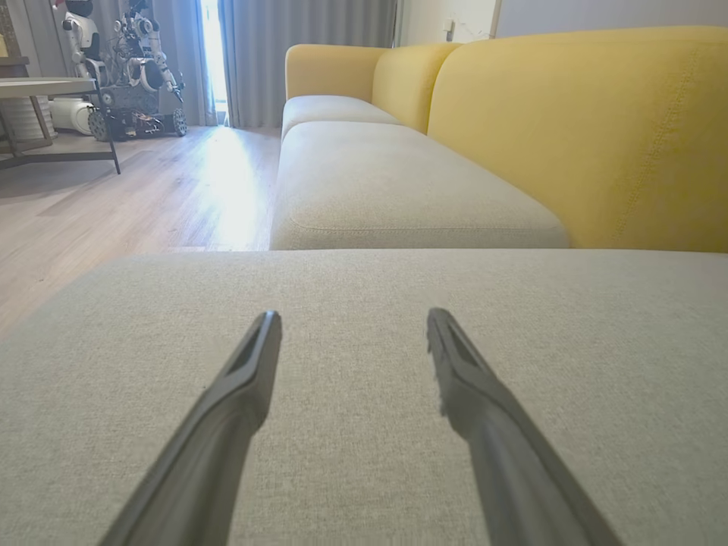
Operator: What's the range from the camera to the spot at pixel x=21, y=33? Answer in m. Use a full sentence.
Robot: The camera is separated from the spot at pixel x=21, y=33 by 2.546 m.
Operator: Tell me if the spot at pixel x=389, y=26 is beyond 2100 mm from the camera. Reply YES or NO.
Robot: YES.
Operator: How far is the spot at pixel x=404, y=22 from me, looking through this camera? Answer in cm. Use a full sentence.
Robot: Seen from the camera, the spot at pixel x=404, y=22 lies at a depth of 297.3 cm.
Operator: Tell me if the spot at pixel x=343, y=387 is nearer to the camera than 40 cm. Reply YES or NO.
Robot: YES.
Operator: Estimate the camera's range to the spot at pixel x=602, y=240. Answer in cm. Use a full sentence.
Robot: The z-distance from the camera to the spot at pixel x=602, y=240 is 70.6 cm.
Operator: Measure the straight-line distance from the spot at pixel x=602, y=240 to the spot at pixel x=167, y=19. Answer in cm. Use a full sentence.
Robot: A straight line from the spot at pixel x=602, y=240 to the spot at pixel x=167, y=19 would be 366.7 cm long.
